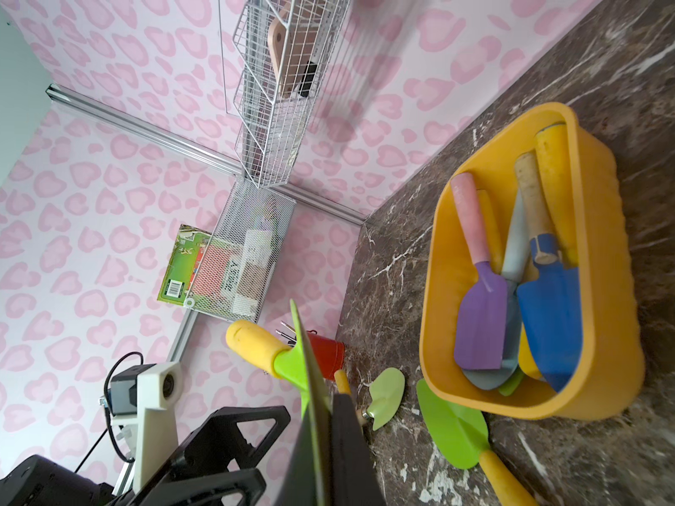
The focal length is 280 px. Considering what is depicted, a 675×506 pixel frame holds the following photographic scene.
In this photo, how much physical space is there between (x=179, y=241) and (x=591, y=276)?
76.6 cm

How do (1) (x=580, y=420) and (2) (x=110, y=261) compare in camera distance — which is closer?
(1) (x=580, y=420)

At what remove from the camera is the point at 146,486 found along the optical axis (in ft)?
0.64

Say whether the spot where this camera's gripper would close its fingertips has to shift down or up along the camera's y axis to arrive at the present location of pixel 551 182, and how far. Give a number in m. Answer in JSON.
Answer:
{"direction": "up", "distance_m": 0.107}

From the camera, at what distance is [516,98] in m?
0.40

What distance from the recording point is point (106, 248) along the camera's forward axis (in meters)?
0.71

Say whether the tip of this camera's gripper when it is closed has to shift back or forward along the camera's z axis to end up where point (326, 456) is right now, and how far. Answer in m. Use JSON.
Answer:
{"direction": "back", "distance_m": 0.029}

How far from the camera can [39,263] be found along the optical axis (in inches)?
26.01

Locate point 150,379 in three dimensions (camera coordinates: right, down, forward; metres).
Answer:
(-0.148, 0.093, 0.215)

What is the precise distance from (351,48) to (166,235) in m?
0.64

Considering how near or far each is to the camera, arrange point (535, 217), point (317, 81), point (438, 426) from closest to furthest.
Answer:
point (535, 217)
point (438, 426)
point (317, 81)

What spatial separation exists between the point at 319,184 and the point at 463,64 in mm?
480

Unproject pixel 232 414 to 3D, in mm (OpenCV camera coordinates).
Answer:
(-105, 149, 274)

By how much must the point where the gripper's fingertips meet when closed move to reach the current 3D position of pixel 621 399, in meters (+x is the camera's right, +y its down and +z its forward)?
(0.177, 0.032, 0.087)

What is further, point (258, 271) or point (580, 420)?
point (258, 271)

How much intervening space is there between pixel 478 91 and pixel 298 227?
1.885 feet

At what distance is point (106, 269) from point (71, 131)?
38.2 cm

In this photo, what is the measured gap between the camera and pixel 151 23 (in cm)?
51.6

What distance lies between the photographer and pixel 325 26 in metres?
0.33

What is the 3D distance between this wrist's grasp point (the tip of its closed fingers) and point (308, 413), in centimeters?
1.8

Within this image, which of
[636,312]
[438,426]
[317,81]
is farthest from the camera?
[317,81]

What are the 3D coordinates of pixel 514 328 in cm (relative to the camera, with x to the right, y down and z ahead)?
(15.1, 6.1, 25.3)

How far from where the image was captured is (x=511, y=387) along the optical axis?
24.8 centimetres

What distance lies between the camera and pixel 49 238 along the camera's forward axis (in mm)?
679

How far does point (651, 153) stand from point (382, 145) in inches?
18.28

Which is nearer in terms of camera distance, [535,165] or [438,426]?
[535,165]

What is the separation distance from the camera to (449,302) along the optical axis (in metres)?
0.33
